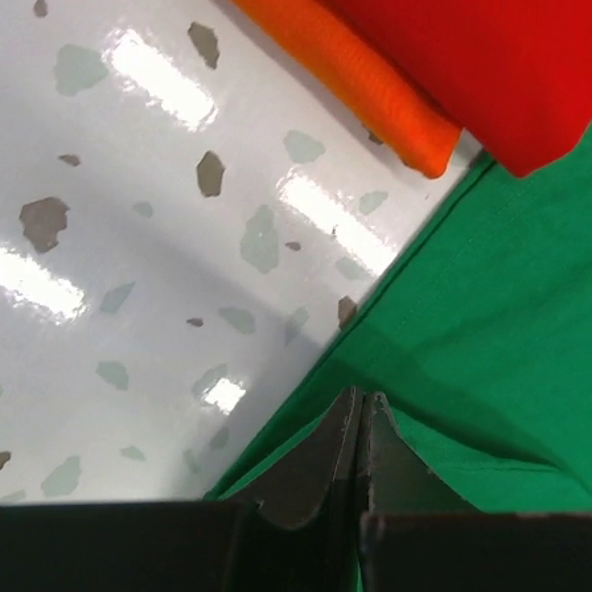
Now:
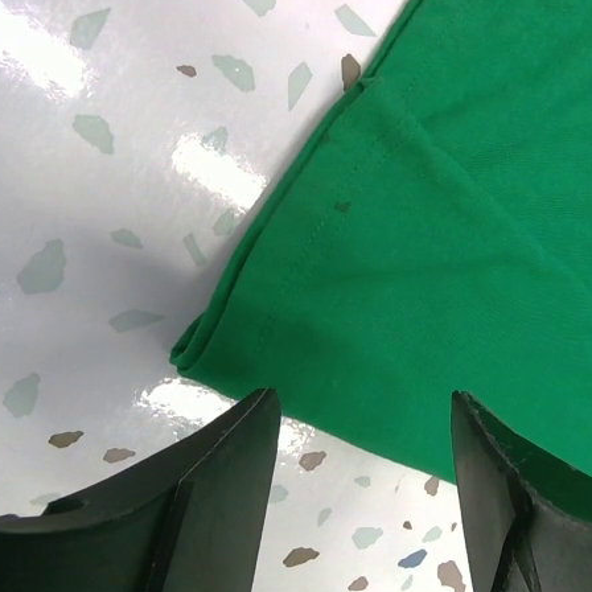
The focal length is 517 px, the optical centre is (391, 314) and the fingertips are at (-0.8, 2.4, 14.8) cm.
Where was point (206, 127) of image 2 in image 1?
[209, 364]
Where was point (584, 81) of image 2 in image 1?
out of view
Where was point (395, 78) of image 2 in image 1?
[390, 314]
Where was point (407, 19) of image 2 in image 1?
[404, 264]
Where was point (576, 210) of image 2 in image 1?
[581, 415]
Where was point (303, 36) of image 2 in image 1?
[304, 286]
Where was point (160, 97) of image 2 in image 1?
[170, 343]
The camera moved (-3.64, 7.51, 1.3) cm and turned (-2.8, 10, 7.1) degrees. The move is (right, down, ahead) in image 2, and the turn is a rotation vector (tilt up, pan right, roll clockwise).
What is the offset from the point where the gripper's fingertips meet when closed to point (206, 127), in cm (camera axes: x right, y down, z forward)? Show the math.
In image 1: (209, 364)
Lens distortion: small
With the camera's turn undone = (209, 364) rotated by (2.8, -10, -7.1) degrees = (108, 371)
Shift in y = 371 - 127 = 244 px
Pixels from centre = 371 - 314 = 57 px
Depth = (focal length × move down - pixels from centre × move ahead) / shift = (517 × 7.51 - 57 × 1.3) / 244 = (3882.67 - 74.1) / 244 = 3808.57 / 244 = 15.6 cm
Right of the camera = (x - centre x) × depth / focal length = (206 - 391) × 15.6 / 517 = -5.6 cm
Down from the camera = (y - centre y) × depth / focal length = (127 - 314) × 15.6 / 517 = -5.6 cm
Offset = (right, down, depth) - fingertips = (-5.6, -5.6, 15.6) - (-0.8, 2.4, 14.8) = (-4.8, -8.0, 0.8) cm
Between the fingers? no
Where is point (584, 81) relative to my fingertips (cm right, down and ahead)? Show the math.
In image 1: out of view, so can't triangulate
Depth by eye ≈ 22.2 cm
Right of the camera = (x - centre x) × depth / focal length = (584 - 391) × 22.2 / 517 = 8.3 cm
Down from the camera = (y - centre y) × depth / focal length = (81 - 314) × 22.2 / 517 = -10.0 cm
Offset = (right, down, depth) - fingertips = (8.3, -10.0, 22.2) - (-0.8, 2.4, 14.8) = (9.1, -12.4, 7.4) cm
Between the fingers? no
